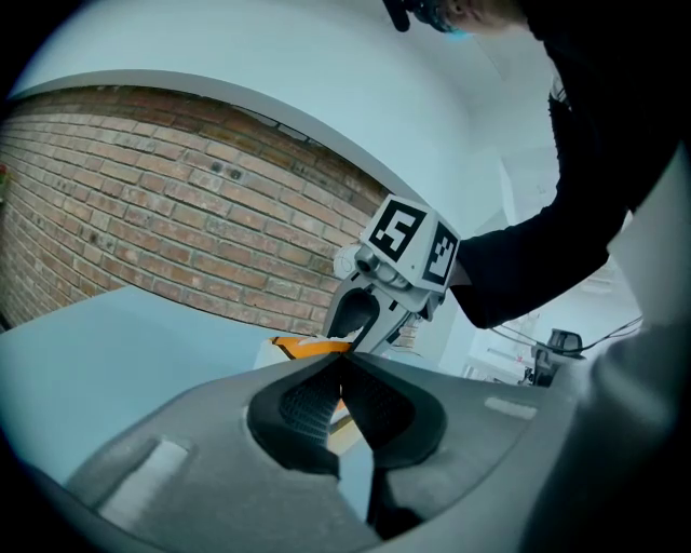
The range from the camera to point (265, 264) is 49 centimetres.
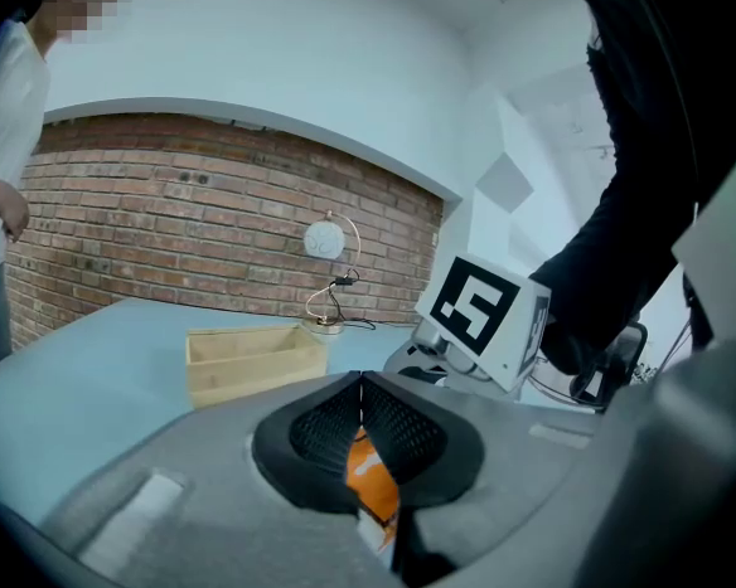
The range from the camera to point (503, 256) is 95 centimetres.
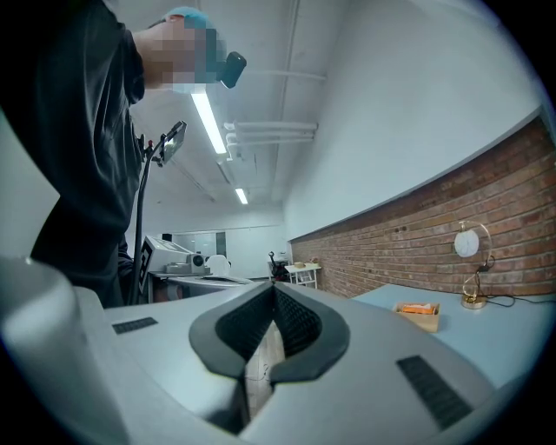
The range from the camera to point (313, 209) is 220 centimetres.
